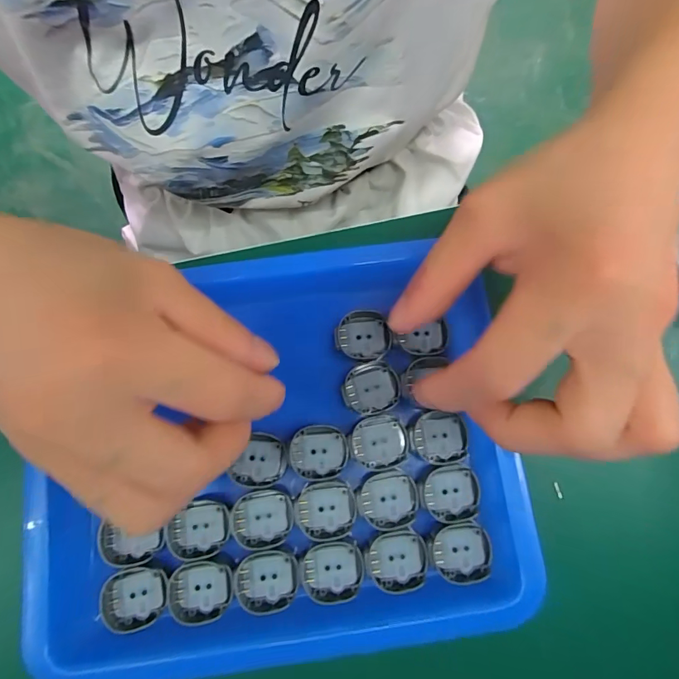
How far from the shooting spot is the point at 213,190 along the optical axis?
0.938 feet

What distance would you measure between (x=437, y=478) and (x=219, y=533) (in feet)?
0.35

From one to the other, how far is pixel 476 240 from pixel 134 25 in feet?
0.62

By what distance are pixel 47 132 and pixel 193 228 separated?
0.97m

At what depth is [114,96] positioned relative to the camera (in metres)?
0.22

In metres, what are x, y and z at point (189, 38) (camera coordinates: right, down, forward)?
(-0.073, -0.146, 0.205)

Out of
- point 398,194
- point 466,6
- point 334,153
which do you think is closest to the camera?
point 466,6

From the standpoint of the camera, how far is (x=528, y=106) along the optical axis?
1.02 meters

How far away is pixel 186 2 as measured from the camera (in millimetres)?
190

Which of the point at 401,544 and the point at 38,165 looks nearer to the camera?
the point at 401,544

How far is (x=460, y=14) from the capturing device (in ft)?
0.68

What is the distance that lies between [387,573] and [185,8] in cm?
27.4

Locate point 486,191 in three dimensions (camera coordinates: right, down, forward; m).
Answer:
(0.054, -0.054, 0.154)

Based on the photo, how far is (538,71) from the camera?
1.00 m

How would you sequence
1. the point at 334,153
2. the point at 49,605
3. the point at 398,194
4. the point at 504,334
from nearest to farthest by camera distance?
the point at 504,334, the point at 49,605, the point at 334,153, the point at 398,194

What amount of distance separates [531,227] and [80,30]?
0.22 meters

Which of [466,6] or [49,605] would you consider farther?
[466,6]

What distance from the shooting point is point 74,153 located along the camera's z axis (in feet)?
3.26

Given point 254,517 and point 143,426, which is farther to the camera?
point 254,517

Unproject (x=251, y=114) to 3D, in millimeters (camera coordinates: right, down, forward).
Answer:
(-49, -126, 236)

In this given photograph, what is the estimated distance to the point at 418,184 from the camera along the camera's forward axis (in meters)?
0.34

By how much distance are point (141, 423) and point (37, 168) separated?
1.18 m

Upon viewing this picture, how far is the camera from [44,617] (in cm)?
17.8
